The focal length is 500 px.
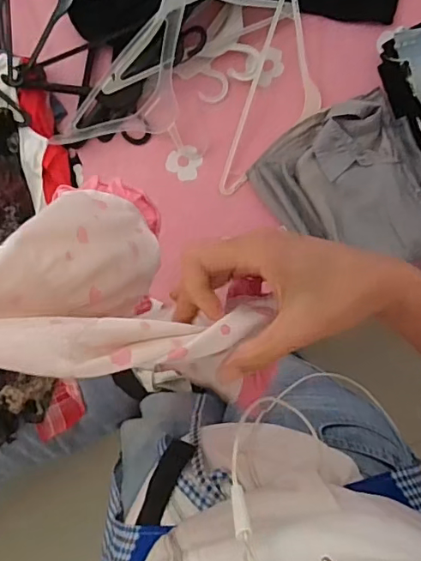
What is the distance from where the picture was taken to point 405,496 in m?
0.435

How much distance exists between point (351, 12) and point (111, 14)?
462mm

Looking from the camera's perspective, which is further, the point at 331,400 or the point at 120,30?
the point at 120,30

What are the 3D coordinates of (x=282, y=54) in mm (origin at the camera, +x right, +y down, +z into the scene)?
(139, -435, 939)

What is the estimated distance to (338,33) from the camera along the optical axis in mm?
950

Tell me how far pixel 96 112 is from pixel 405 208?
23.65 inches

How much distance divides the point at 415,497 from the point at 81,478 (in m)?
1.205

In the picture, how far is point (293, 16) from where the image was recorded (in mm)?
915

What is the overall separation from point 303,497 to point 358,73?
32.28 inches

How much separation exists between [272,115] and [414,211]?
12.47 inches

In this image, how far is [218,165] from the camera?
3.149ft

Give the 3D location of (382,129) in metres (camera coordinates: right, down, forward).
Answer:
(0.322, -0.282, 0.914)

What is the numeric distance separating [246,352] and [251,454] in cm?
16.8

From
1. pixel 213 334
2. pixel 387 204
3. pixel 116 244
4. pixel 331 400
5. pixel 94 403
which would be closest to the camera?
pixel 213 334

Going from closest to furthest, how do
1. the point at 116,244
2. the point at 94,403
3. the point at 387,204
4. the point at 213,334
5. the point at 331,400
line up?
the point at 213,334
the point at 116,244
the point at 331,400
the point at 387,204
the point at 94,403

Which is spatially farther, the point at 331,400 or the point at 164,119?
the point at 164,119

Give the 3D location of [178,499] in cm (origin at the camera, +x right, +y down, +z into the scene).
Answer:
(-2.6, 18.3, 43.2)

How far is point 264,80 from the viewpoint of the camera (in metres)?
0.947

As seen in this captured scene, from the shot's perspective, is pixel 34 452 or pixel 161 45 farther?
pixel 34 452

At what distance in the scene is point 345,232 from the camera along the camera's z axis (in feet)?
2.926

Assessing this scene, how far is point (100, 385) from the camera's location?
3.163ft

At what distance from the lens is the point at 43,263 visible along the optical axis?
0.295 metres

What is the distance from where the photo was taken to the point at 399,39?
32.64 inches
